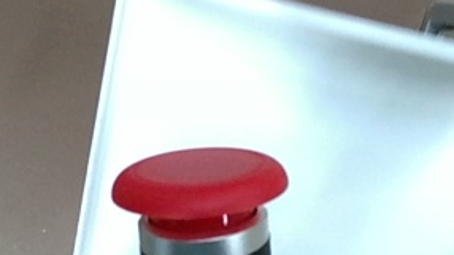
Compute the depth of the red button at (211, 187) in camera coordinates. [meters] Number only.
0.133
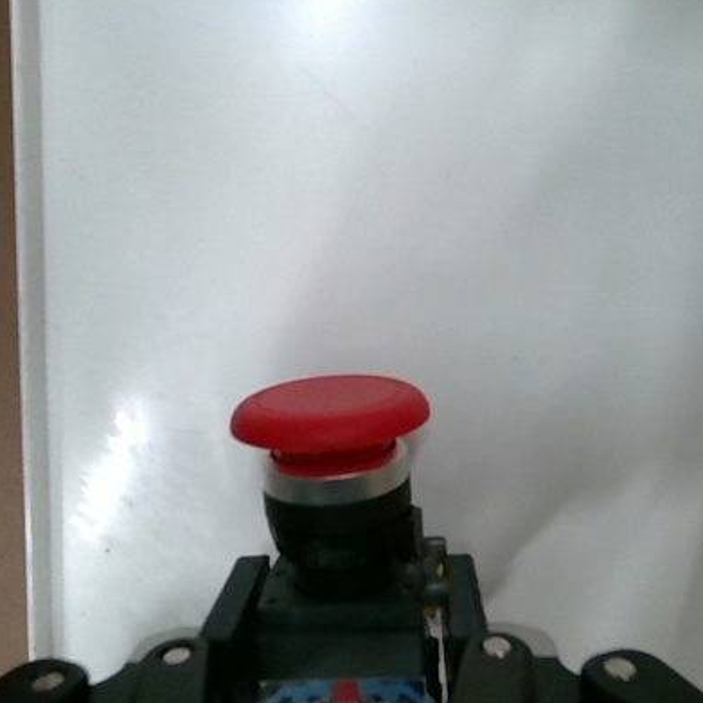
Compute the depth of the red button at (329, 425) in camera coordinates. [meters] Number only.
0.132
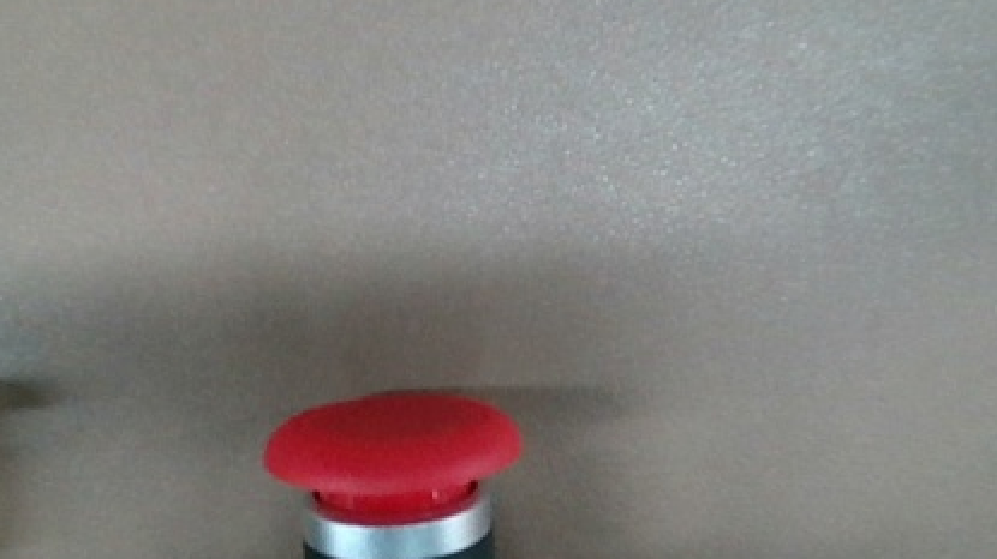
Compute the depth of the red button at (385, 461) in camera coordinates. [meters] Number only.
0.136
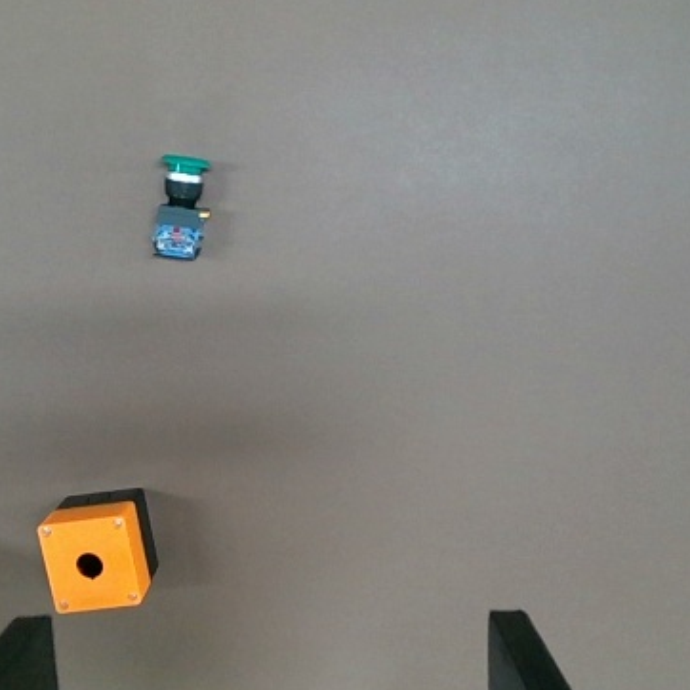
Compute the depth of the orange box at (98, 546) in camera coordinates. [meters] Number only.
0.590
